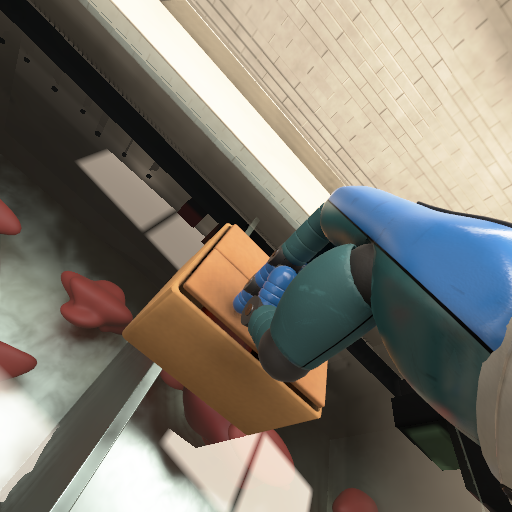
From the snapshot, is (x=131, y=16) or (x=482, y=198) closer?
(x=131, y=16)

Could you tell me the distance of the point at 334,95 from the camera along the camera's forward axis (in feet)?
7.059

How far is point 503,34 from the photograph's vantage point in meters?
1.737

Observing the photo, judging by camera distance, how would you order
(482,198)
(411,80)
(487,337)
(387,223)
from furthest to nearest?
(482,198)
(411,80)
(387,223)
(487,337)

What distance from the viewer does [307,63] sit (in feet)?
6.868

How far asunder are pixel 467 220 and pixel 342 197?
5.4 cm

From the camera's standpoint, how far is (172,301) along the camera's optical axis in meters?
0.165

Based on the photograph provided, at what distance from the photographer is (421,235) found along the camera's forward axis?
68mm

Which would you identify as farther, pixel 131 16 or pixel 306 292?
pixel 131 16

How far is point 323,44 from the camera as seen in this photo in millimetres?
2008

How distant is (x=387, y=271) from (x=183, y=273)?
13.2 cm

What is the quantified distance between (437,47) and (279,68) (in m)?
1.113

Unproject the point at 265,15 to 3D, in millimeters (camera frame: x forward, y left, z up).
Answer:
(2014, -72, 1813)

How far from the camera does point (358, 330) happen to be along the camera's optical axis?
84mm

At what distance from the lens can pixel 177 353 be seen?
0.193 metres

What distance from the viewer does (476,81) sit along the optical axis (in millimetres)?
1884

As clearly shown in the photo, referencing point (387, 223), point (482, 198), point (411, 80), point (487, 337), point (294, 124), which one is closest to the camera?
point (487, 337)

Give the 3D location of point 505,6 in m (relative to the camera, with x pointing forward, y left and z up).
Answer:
(1.675, -1.563, 1.563)

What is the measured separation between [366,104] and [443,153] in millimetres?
736

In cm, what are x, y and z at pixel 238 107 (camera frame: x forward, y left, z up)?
(65.0, 4.3, 36.1)

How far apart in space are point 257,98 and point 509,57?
2152mm

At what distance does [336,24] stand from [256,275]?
2.513m

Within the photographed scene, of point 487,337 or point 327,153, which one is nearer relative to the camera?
point 487,337
